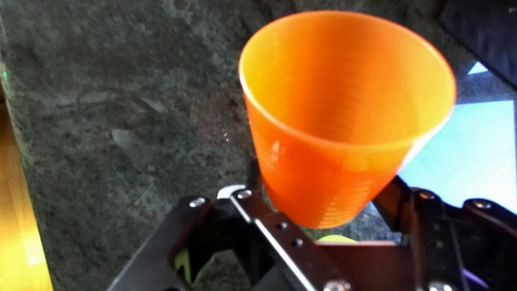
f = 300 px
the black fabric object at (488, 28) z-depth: 31.4 cm
